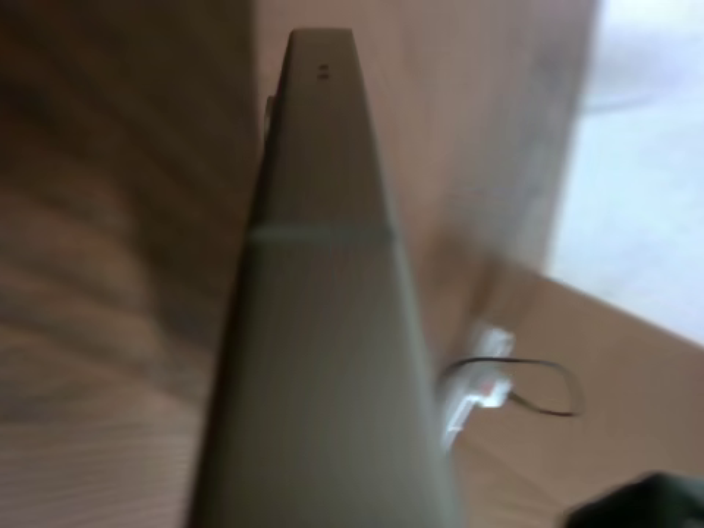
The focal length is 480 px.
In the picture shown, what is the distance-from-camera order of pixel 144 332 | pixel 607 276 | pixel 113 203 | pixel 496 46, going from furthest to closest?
1. pixel 607 276
2. pixel 496 46
3. pixel 144 332
4. pixel 113 203

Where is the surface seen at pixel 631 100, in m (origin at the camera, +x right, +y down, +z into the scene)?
(0.257, -0.151, 0.447)

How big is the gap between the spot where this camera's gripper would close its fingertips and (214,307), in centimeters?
6.2

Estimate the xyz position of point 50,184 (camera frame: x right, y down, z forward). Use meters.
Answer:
(-0.055, -0.015, 0.084)

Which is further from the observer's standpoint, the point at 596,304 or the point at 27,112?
the point at 596,304

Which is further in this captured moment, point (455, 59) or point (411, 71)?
point (455, 59)

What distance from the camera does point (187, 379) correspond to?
0.479 ft

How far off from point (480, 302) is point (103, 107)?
0.501 meters

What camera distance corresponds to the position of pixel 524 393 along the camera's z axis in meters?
1.055

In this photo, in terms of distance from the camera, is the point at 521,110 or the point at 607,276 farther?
the point at 607,276

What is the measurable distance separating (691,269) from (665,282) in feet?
0.351

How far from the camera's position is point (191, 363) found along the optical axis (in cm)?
14.4

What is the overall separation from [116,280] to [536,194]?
1.589 ft

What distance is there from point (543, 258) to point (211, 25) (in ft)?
2.977

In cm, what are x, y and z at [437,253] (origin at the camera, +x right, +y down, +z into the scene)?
(5.5, -0.7, 30.9)

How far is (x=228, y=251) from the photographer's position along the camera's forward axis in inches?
5.32

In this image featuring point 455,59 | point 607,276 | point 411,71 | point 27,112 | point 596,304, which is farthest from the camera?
point 596,304

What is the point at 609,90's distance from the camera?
44.9cm

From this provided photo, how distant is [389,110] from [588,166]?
519mm

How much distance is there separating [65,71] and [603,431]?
3.701 ft

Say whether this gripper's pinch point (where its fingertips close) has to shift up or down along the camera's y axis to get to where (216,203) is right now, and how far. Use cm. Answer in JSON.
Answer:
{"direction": "up", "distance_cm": 5.0}

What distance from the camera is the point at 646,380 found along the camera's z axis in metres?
0.999

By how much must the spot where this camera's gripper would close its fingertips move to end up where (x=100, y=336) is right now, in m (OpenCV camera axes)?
(-0.055, -0.017, 0.015)

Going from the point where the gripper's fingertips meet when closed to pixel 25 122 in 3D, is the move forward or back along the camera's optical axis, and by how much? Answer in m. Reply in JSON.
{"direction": "back", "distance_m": 0.019}

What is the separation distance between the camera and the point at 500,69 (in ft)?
0.808

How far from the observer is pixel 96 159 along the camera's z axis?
8.9 centimetres

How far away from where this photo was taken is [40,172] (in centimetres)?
8.2
